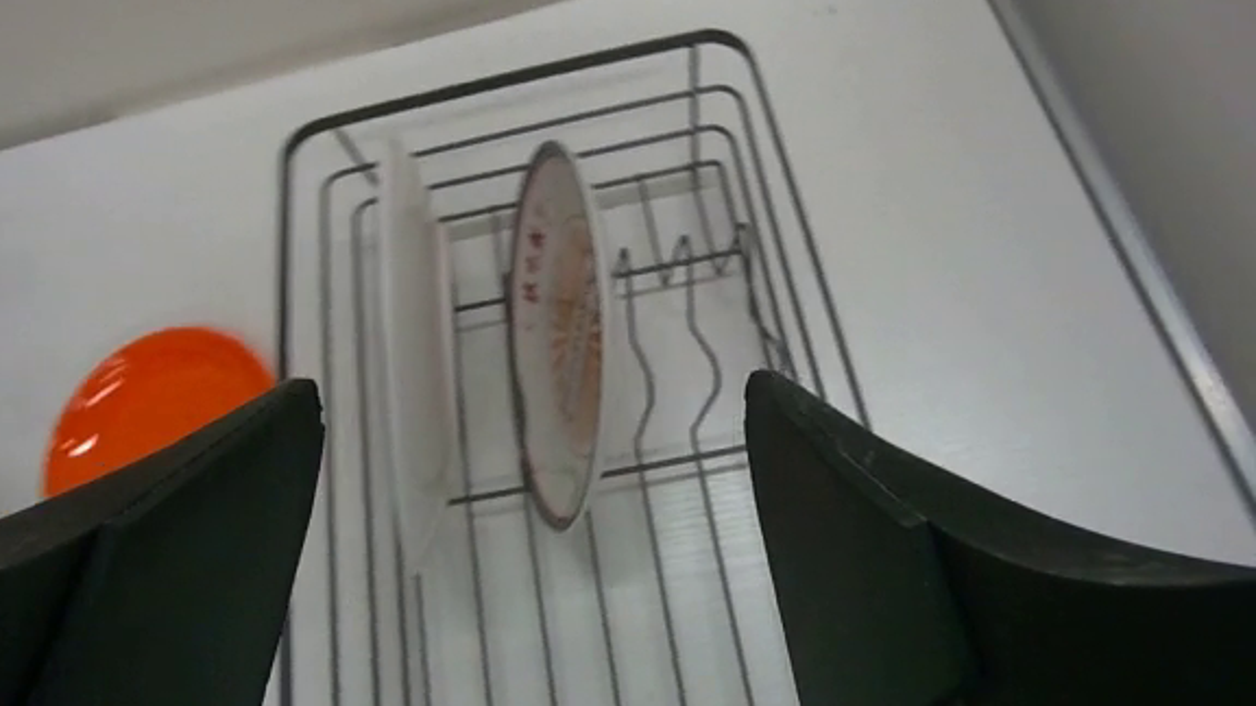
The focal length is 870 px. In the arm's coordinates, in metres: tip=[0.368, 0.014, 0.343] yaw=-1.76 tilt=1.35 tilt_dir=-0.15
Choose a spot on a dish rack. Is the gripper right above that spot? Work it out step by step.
Dish rack: at (605, 656)
Where the gripper would land: (671, 606)
Offset right in the picture: about -0.034 m
Offset up in the picture: about -0.023 m
Picture right, in the arm's axes = (cos(yaw), sin(yaw)) = (cos(-1.76), sin(-1.76)) = (-0.188, -0.982)
Picture up, in the arm's axes = (-sin(yaw), cos(yaw)) = (0.982, -0.188)
Move = offset right * picture right + offset up * picture up = -0.034 * (-0.188, -0.982) + (-0.023) * (0.982, -0.188) = (-0.016, 0.038) m
Target = tip + move = (0.368, 0.014) + (-0.016, 0.038) = (0.352, 0.052) m
Distance to move = sqrt((-0.016)^2 + 0.038^2) = 0.041 m
Lined up (within 0.02 m)? 0.041 >= 0.02, so no
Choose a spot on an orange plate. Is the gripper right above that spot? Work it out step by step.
Orange plate: at (173, 382)
Where the gripper would land: (671, 606)
Offset right in the picture: about -0.295 m
Offset up in the picture: about 0.136 m
Picture right, in the arm's axes = (cos(yaw), sin(yaw)) = (cos(-1.76), sin(-1.76)) = (-0.188, -0.982)
Picture up, in the arm's axes = (-sin(yaw), cos(yaw)) = (0.982, -0.188)
Move = offset right * picture right + offset up * picture up = -0.295 * (-0.188, -0.982) + 0.136 * (0.982, -0.188) = (0.189, 0.264) m
Target = tip + move = (0.368, 0.014) + (0.189, 0.264) = (0.557, 0.278) m
Distance to move = sqrt(0.189^2 + 0.264^2) = 0.325 m
Lined up (within 0.02 m)? 0.325 >= 0.02, so no
